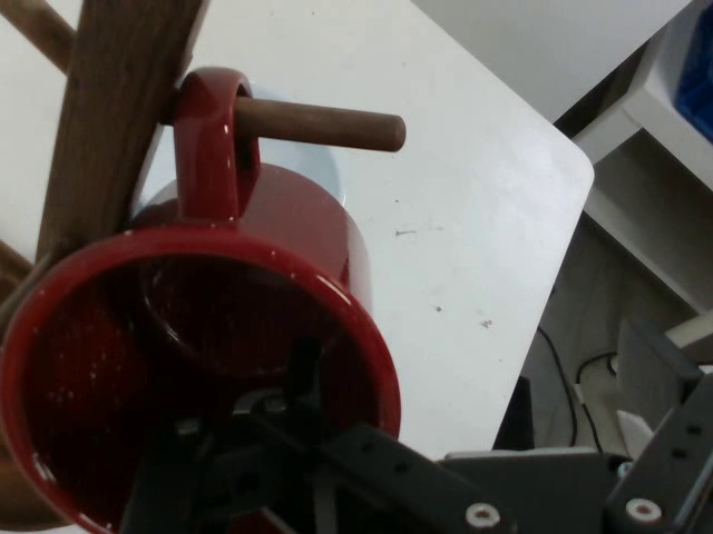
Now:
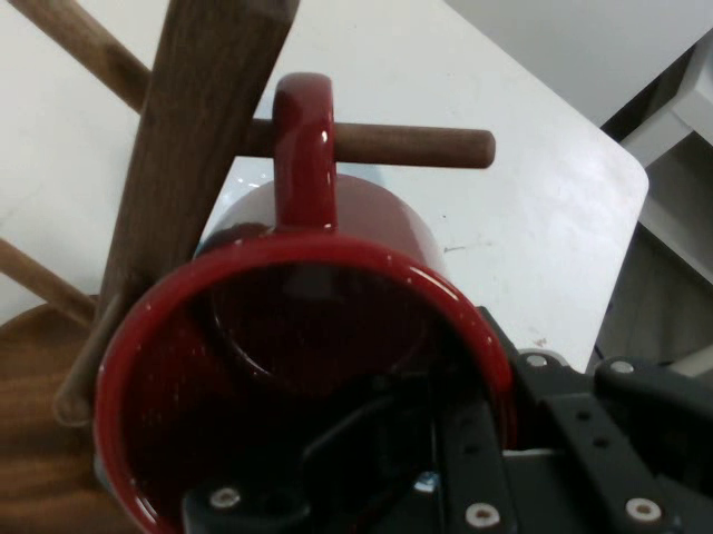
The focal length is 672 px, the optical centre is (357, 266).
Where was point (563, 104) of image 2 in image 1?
[514, 96]
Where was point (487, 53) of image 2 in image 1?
[442, 45]
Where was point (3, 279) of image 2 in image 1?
out of view
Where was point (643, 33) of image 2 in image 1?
[595, 31]
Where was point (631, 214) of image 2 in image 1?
[576, 204]
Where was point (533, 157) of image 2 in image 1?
[484, 147]
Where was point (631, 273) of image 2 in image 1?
[581, 264]
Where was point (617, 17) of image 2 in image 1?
[571, 14]
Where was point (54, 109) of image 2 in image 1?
[9, 85]
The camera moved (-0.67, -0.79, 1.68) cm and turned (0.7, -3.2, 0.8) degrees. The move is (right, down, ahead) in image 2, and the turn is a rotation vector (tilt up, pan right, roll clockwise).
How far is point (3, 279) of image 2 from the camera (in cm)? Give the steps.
In image 1: out of view, so can't triangulate
Depth by eye: about 40.1 cm
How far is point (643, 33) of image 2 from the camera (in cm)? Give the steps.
In image 1: (595, 31)
Lens distortion: small
Corrected for the turn = (595, 31) rotated by (-0.7, 3.2, -0.8) degrees = (634, 32)
Disparity in x = 634 - 643 = -9 px, too small to triangulate
Depth by eye: about 107.7 cm
